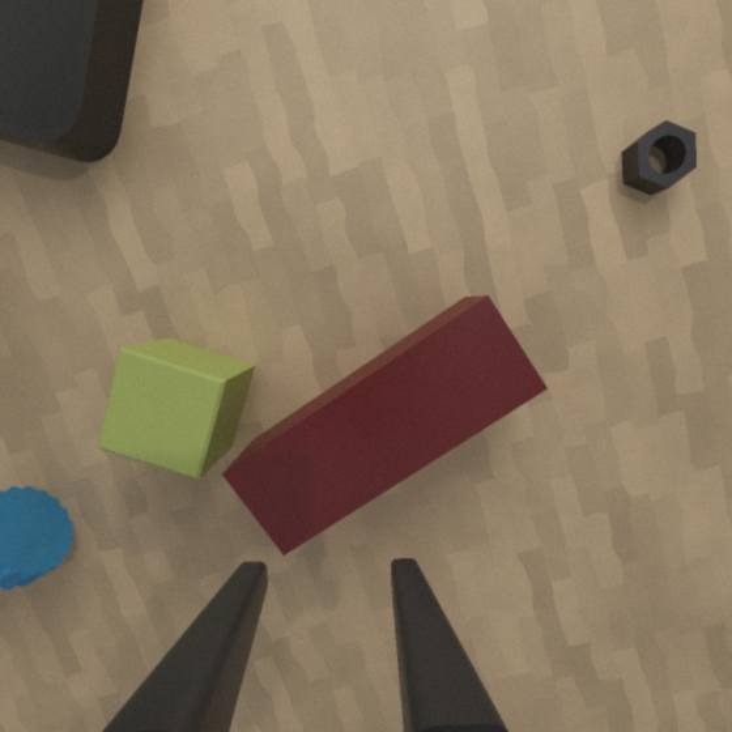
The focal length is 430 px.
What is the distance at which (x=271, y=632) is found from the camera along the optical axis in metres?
0.25

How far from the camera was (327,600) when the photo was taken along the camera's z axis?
0.25 meters

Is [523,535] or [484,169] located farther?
[523,535]

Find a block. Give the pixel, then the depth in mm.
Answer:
(384, 422), 181 mm

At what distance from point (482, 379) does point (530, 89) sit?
5.63 inches

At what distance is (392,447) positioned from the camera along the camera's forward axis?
182mm

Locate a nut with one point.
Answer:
(673, 152)

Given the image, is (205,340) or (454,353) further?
(205,340)

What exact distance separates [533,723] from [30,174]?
41.3 centimetres

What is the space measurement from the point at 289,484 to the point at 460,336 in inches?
3.82

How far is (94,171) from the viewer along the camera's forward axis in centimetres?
21.4

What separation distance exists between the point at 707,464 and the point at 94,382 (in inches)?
13.09

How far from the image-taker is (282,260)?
0.22 metres

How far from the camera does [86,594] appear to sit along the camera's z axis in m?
0.25

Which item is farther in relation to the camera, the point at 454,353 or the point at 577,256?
the point at 577,256

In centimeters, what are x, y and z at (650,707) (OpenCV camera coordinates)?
(16.8, 20.1, 25.1)

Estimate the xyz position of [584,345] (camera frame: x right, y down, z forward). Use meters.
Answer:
(0.113, -0.010, 0.220)

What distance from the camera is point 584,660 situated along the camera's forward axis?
248 mm

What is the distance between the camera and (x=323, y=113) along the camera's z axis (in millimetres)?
207
